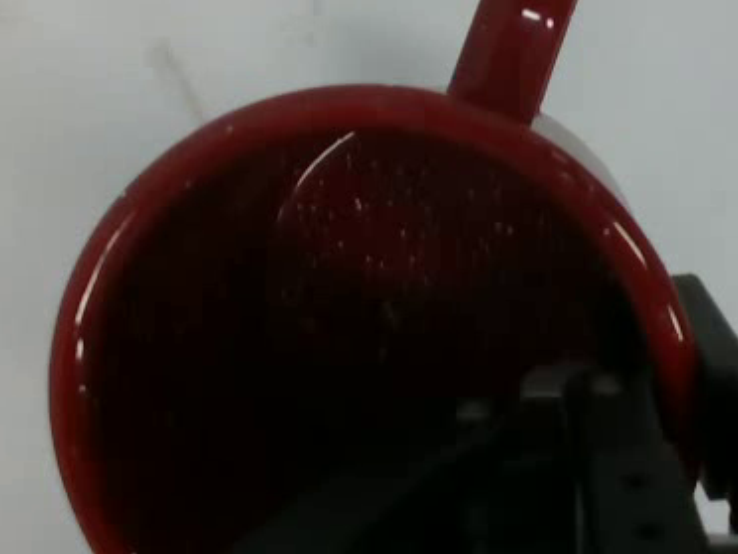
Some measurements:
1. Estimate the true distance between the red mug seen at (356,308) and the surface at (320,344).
Somewhere around 1.1 centimeters.
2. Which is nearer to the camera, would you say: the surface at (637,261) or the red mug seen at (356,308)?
I'd say the surface at (637,261).
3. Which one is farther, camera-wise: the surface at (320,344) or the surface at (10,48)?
I'd go with the surface at (10,48).
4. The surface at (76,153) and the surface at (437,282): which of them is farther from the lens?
The surface at (76,153) is further away.
